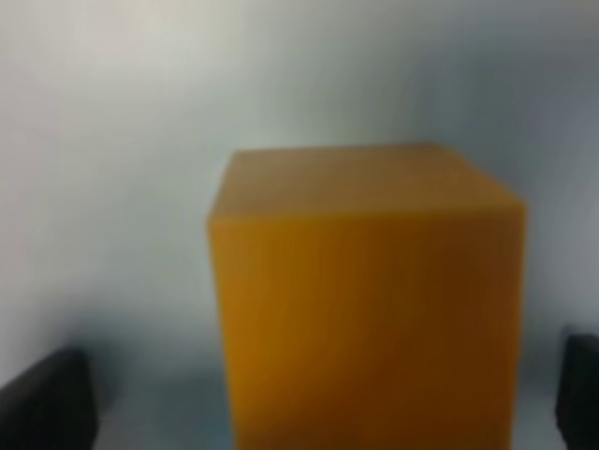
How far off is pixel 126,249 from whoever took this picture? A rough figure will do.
13cm

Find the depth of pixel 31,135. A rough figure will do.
12cm

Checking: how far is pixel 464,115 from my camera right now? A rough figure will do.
13cm

